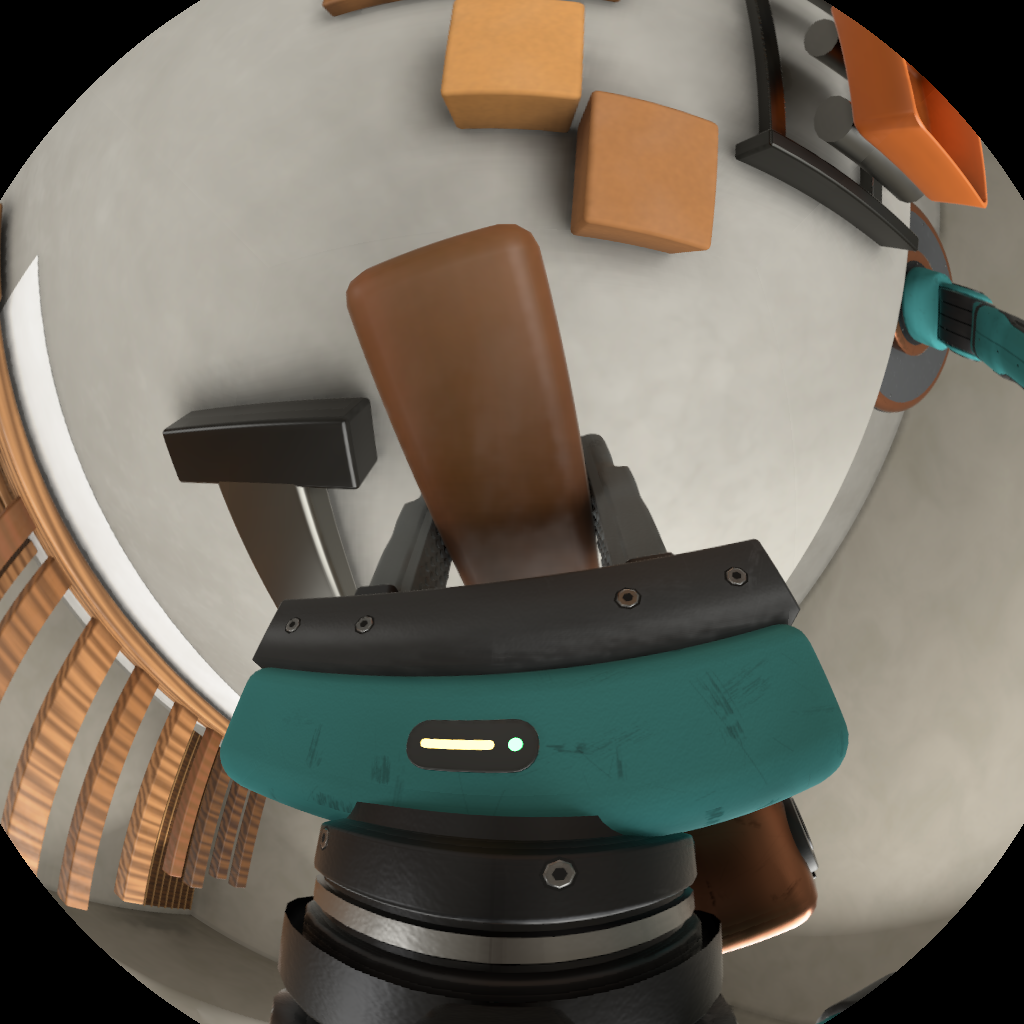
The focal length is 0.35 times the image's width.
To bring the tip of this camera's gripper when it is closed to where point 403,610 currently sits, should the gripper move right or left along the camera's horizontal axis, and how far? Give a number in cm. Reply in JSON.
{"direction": "left", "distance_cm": 2.4}

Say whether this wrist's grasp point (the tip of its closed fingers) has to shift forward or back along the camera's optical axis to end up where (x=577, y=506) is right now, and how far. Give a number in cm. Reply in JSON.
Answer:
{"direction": "back", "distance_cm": 4.8}

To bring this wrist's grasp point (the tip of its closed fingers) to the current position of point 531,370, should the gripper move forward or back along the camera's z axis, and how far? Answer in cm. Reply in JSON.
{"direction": "back", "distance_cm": 7.2}

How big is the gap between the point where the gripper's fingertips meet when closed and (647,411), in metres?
0.166

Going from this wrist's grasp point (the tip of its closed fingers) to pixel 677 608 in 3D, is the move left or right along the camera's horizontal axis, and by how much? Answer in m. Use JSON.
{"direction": "right", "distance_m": 0.024}

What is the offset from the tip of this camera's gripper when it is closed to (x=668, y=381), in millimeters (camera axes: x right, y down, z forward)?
(118, -82, 97)

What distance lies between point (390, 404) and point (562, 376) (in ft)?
0.144

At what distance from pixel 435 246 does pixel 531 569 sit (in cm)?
9.7

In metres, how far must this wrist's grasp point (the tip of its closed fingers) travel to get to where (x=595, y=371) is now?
0.142

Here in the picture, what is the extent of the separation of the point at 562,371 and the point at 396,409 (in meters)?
0.043

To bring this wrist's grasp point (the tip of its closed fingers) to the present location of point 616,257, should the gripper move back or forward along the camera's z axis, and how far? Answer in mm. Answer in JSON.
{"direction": "forward", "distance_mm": 46}

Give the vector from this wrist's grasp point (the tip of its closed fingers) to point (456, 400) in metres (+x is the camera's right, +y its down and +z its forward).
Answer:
(-0.016, -0.008, -0.067)

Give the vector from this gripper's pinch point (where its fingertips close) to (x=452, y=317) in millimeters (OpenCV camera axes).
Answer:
(-16, -25, -79)

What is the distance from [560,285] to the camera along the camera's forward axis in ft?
0.696

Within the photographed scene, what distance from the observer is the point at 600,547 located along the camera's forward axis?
10.8cm

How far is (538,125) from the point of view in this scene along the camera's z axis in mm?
133

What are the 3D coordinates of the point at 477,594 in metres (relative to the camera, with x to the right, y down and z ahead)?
(-0.007, 0.016, 0.067)

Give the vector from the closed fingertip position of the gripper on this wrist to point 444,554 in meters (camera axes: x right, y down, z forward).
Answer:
(-0.025, 0.033, -0.032)

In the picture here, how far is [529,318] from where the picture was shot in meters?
0.073

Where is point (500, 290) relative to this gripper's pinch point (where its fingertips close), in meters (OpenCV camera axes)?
(-0.005, -0.030, -0.083)
